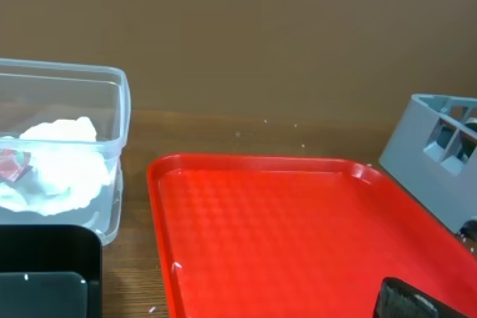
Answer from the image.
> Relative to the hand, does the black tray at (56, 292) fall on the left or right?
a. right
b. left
b
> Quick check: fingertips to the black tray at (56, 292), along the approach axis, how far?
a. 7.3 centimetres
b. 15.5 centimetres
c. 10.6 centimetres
b
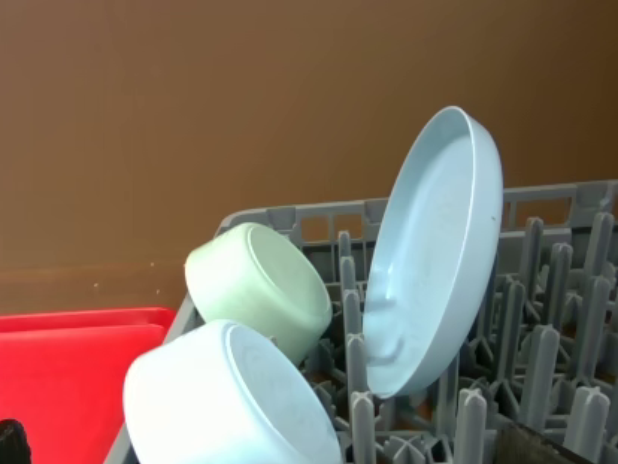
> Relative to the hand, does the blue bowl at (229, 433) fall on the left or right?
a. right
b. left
b
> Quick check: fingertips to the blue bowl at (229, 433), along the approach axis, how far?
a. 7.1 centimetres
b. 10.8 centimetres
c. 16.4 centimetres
a
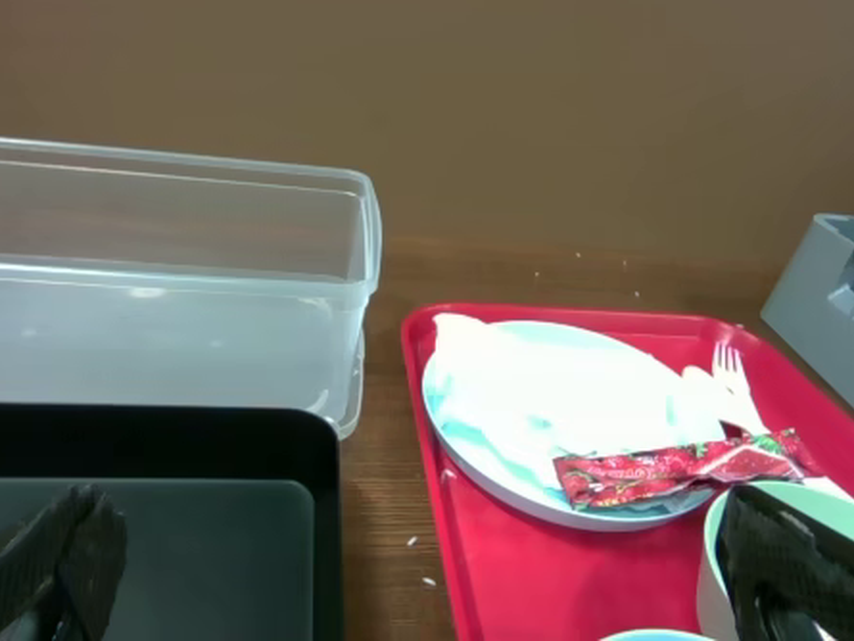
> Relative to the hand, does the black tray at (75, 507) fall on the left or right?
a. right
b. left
b
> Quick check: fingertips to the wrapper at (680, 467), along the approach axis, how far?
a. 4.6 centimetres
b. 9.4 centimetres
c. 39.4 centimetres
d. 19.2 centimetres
d
